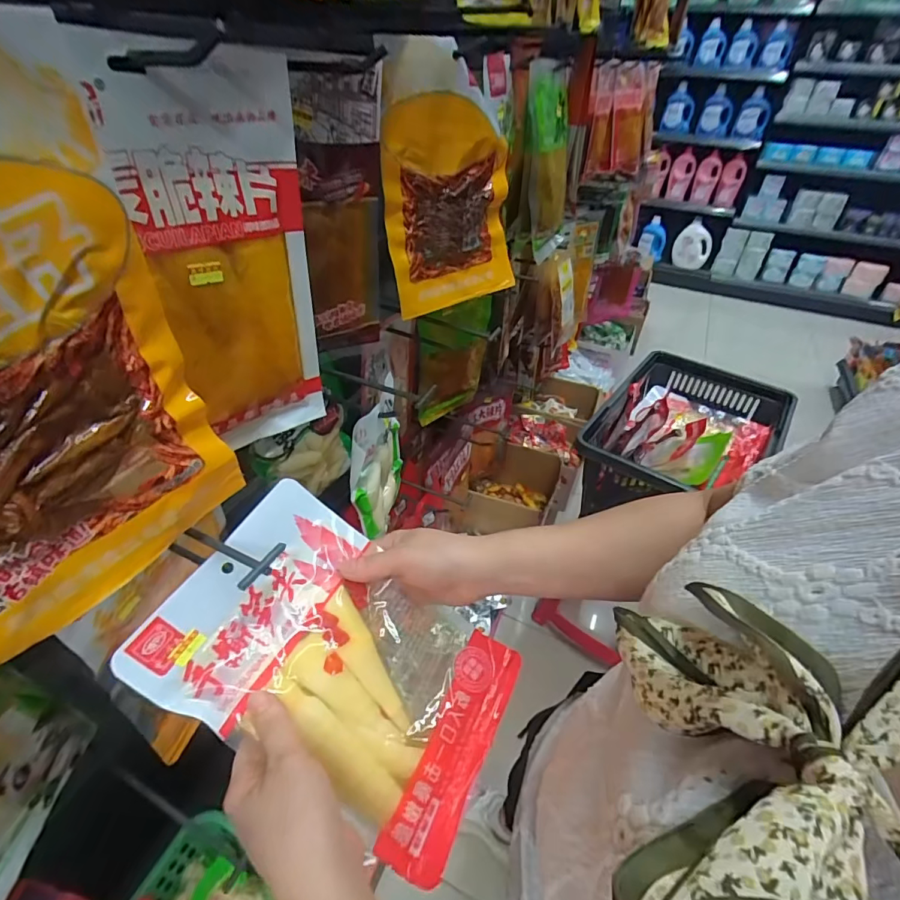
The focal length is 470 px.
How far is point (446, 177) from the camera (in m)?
0.487
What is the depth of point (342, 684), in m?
0.322
